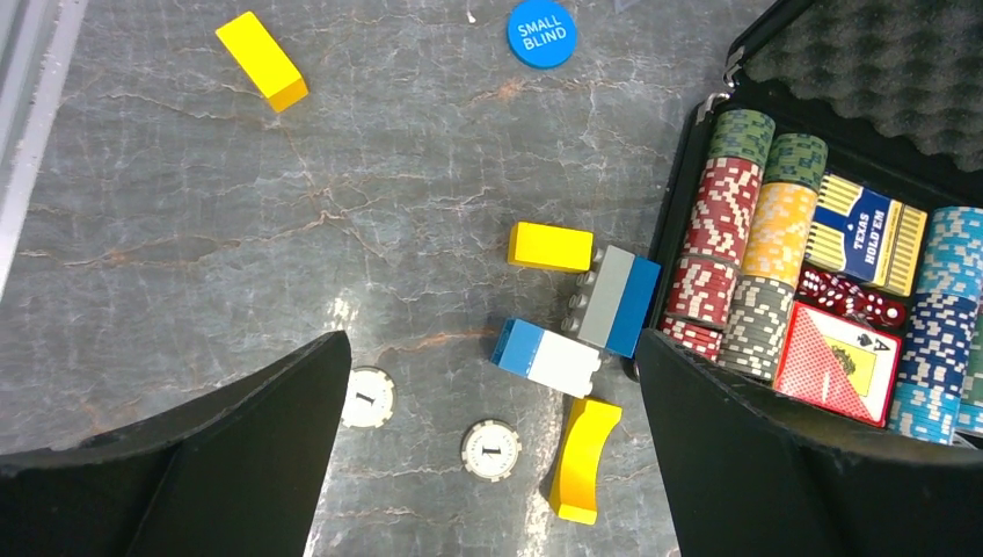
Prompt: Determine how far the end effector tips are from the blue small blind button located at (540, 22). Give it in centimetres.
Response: 28.7 cm

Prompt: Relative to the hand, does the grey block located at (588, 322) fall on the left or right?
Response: right

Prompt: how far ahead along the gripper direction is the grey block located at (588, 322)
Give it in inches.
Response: 3.9 in

